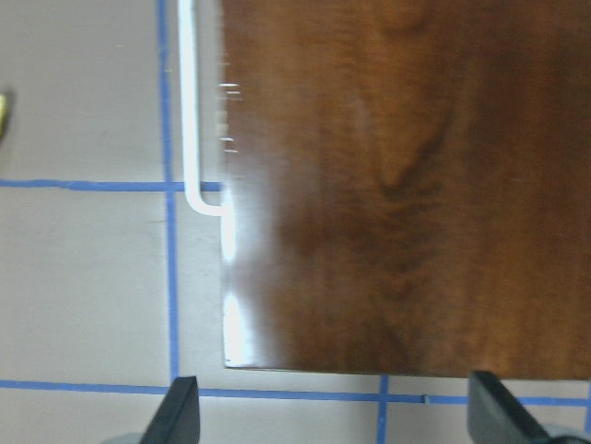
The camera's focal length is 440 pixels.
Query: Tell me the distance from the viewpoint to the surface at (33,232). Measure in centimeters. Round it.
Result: Approximately 49 cm.
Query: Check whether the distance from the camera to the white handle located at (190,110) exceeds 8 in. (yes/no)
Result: Yes.
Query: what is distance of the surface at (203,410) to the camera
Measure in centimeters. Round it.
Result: Approximately 52 cm.
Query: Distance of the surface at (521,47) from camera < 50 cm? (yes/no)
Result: Yes.
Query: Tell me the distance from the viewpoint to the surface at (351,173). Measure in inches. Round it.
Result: Approximately 10 in.
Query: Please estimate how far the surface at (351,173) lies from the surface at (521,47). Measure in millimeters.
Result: Approximately 120 mm.
